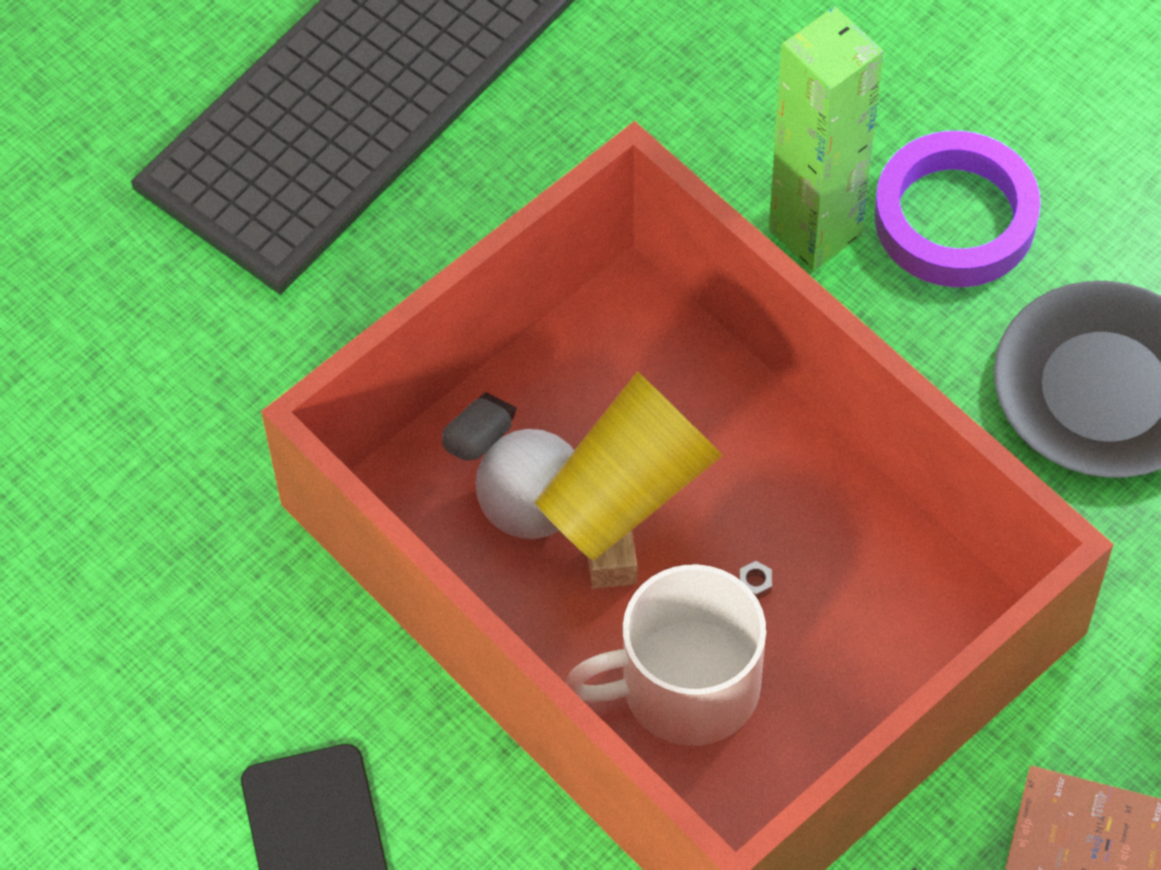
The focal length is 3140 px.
Tell me how far into the scene the nut seen at <759, 572> sits, measured from the camera. [feet] Roughly is fine. Spell it out. six feet
What depth would a depth sensor at the camera report for the mug seen at <685, 656> (feet)? Roughly is fine. Spell it out. six feet
How far away from the viewer does the plug seen at <478, 427> sit (feet)? Roughly is fine. Spell it out. six feet
Please verify whether the lens is less than 4 feet from point <642, 339>. Answer yes or no. no
How far back from the lens is point <977, 605> (feet)? Roughly is fine. Spell it out. six feet
Estimate depth: point <564, 297>. [feet] Roughly is fine. Spell it out. seven feet
Say which is more distant from the camera: point <452, 154> or point <880, 770>. point <452, 154>
How far is point <550, 42> from me, looking through this camera (feet)? Roughly is fine. Spell it out. seven feet
